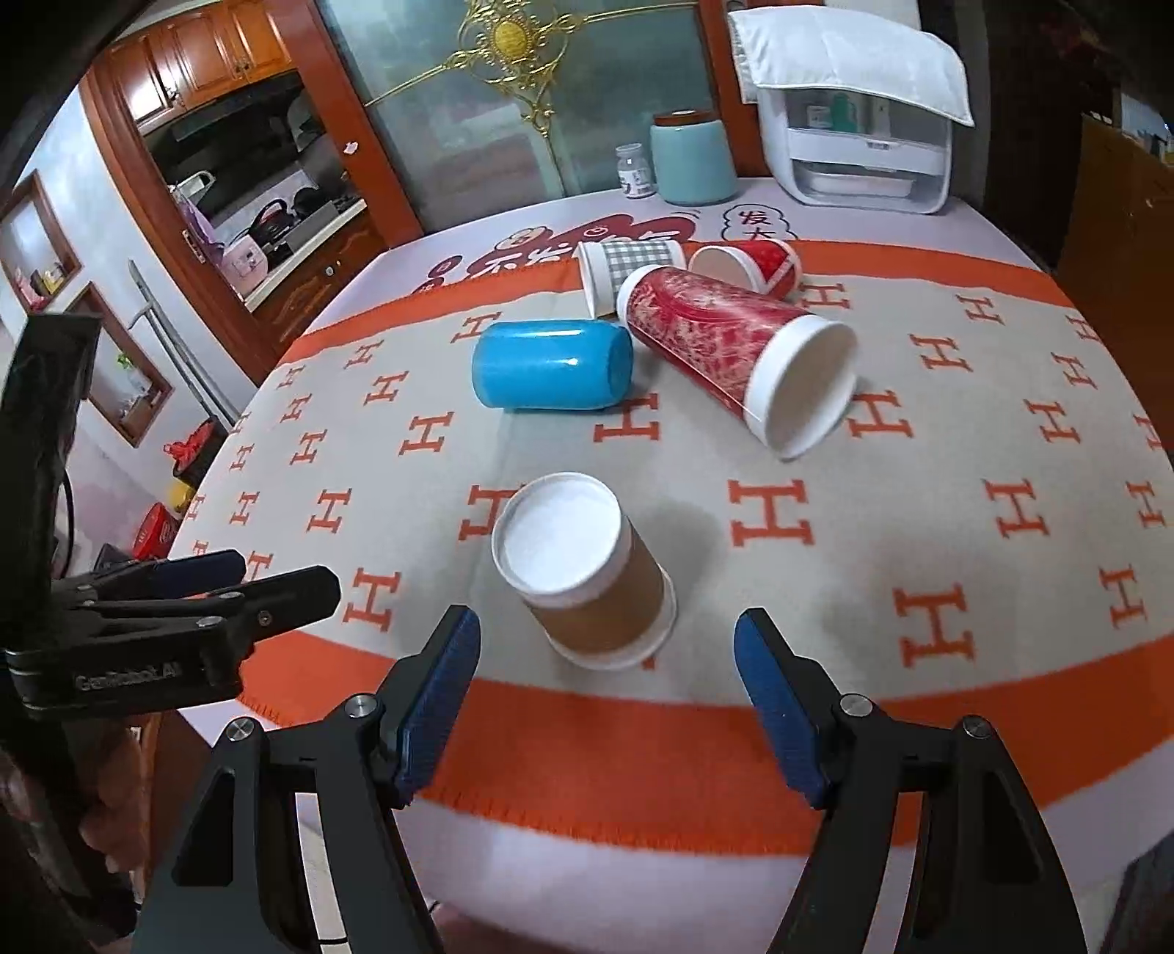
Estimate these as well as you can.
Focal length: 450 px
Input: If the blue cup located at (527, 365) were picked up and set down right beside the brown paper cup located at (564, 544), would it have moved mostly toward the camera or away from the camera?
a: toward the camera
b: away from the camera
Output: a: toward the camera
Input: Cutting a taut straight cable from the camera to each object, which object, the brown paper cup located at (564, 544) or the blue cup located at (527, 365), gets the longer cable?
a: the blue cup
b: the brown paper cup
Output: a: the blue cup
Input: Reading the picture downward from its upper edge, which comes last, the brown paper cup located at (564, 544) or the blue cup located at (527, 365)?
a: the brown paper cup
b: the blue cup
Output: a: the brown paper cup
